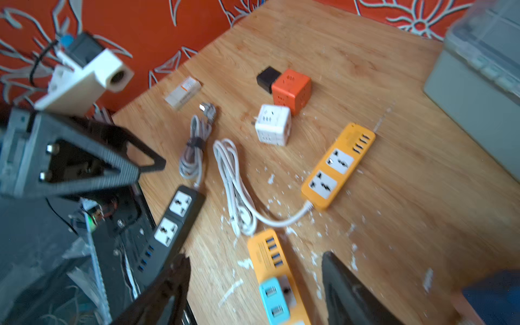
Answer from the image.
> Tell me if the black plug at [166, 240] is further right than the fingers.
no
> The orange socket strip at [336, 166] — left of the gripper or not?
no
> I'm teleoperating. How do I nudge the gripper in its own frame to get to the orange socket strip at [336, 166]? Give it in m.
right by 0.137 m; down by 0.061 m; forward by 0.211 m
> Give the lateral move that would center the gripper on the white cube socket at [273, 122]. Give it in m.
right by 0.032 m
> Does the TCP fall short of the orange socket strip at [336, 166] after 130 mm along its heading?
yes
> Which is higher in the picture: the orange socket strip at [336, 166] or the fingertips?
the orange socket strip at [336, 166]
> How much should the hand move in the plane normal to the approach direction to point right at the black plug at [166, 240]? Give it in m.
left by 0.156 m; down by 0.173 m
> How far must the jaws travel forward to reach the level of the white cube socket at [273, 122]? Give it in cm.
about 27.7 cm
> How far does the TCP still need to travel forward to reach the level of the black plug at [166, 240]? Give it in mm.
about 161 mm
